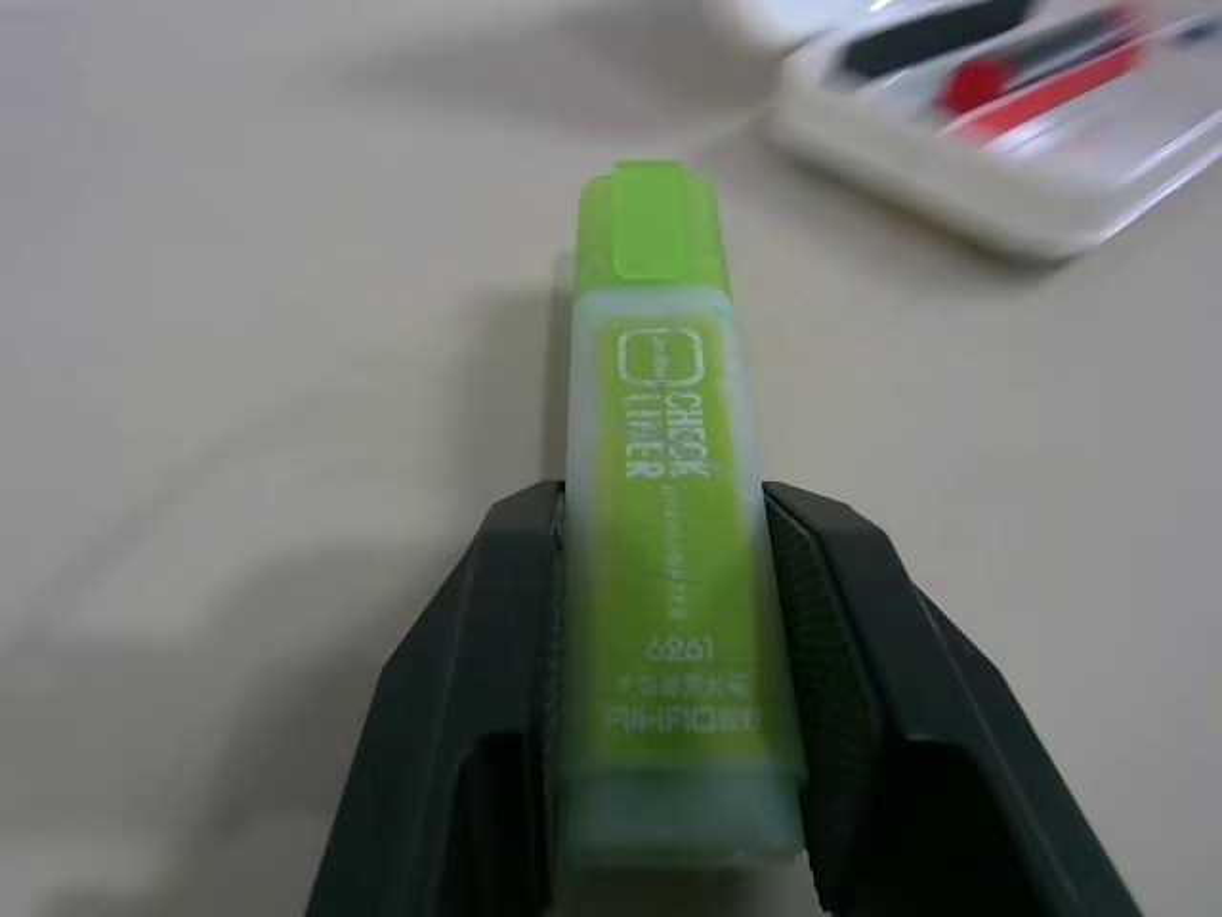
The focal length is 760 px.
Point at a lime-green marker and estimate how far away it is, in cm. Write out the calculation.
Location: (669, 497)
Opposite edges: (568, 514), (764, 514)
Size in pixels = 764 - 568 = 196 px
True size ≈ 2.4 cm
Depth = focal length * true size / size in pixels = 760 * 2.4 / 196 = 9.3 cm
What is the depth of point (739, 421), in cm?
10.1
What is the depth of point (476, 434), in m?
0.128
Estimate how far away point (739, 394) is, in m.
0.105
